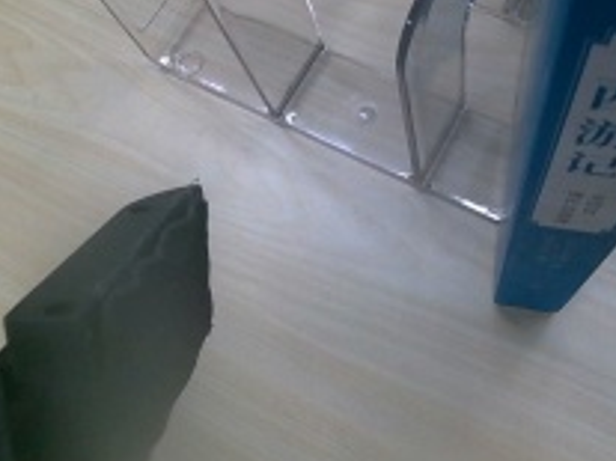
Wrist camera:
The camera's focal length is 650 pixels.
What's the range from the camera to the spot at pixel (528, 266) (cm)? -> 20.0 centimetres
Estimate the distance between the camera and the spot at pixel (111, 188). (Unit: cm) -> 33.4 centimetres
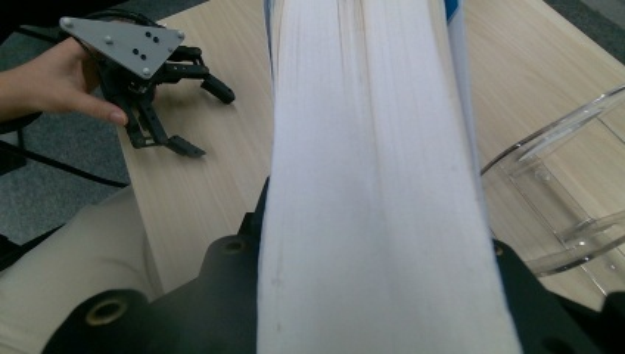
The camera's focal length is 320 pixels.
What's the range from the camera to the spot at pixel (148, 84) (cm)? -> 33.0 centimetres
Estimate the distance between the camera and the spot at pixel (100, 152). (Unit: cm) -> 119.8 centimetres
